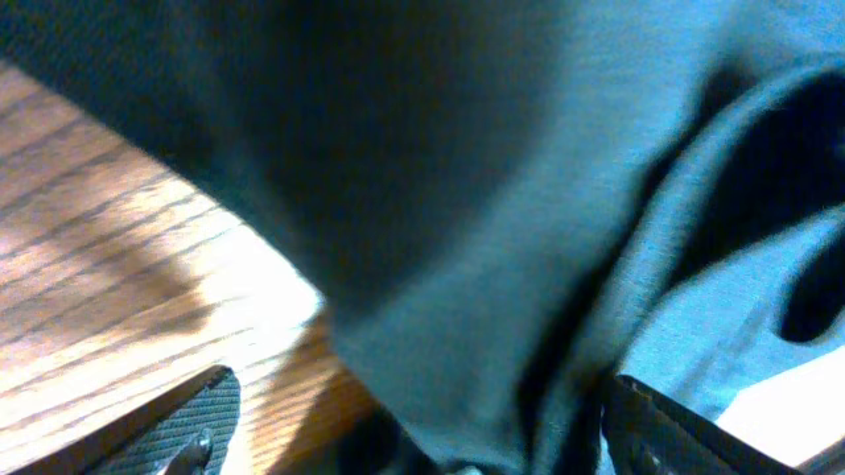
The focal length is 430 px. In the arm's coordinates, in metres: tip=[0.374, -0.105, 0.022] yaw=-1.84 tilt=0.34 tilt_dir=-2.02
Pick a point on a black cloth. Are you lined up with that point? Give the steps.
Black cloth: at (506, 162)
Where the gripper would land: (406, 357)
Offset right in the picture ≈ 0.021 m
Offset up in the picture ≈ 0.046 m
Picture right, in the arm's axes = (cos(yaw), sin(yaw)) = (cos(-1.84), sin(-1.84)) = (-0.266, -0.964)
Picture up, in the arm's axes = (-sin(yaw), cos(yaw)) = (0.964, -0.266)
Move = offset right × picture right + offset up × picture up = 0.021 × (-0.266, -0.964) + 0.046 × (0.964, -0.266) = (0.039, -0.032) m
Target = tip + move = (0.374, -0.105) + (0.039, -0.032) = (0.413, -0.137) m
Length of the move = √(0.039² + (-0.032)²) = 0.050 m
Lined up (within 0.02 m)? 0.050 ≥ 0.02, so no
